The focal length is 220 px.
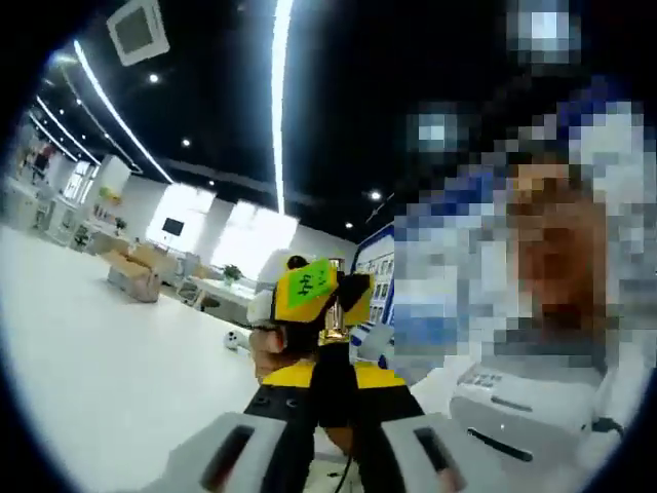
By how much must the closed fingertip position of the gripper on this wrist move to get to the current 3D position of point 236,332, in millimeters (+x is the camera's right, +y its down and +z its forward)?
(-298, 176, 474)

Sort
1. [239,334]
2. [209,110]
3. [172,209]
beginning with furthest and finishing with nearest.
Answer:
1. [172,209]
2. [209,110]
3. [239,334]

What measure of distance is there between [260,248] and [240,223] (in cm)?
88.7

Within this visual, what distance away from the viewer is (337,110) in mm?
2254

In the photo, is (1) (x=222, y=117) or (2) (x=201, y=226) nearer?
(1) (x=222, y=117)

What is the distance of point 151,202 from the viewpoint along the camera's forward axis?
4682 mm

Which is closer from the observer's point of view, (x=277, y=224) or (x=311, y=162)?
(x=311, y=162)

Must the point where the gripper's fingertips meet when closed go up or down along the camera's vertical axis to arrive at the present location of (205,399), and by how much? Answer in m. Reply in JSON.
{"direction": "down", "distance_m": 0.205}

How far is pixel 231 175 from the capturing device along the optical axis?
4339 millimetres

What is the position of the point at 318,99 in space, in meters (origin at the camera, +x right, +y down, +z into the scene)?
(-0.181, -1.957, 2.119)

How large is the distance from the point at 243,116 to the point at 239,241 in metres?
3.33

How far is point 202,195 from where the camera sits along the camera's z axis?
5230 mm

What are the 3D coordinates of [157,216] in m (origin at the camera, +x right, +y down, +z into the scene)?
(-5.142, -1.254, 4.686)

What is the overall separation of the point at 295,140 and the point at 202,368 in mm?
3298

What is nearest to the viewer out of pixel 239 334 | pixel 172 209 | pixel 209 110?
pixel 239 334

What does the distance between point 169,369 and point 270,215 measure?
564.3 centimetres

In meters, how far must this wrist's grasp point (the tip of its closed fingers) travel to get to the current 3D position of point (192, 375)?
0.41

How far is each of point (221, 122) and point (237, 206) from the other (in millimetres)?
2912

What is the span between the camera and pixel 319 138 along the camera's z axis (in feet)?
9.22

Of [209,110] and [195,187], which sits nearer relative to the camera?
[209,110]

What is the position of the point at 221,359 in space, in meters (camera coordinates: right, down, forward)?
(-0.305, 0.274, 0.485)

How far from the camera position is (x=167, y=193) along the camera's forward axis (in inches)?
193.43

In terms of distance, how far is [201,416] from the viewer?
22.9 centimetres

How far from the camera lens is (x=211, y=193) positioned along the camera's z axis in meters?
5.32

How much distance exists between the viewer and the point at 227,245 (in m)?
5.11

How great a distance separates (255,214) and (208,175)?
169.0cm
